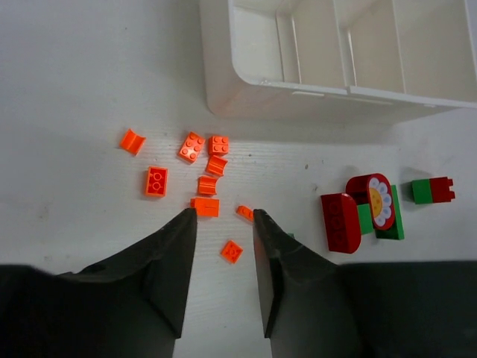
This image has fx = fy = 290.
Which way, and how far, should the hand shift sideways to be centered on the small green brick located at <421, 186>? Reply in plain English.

Close to 24cm to the right.

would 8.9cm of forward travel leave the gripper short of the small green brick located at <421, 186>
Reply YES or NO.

YES

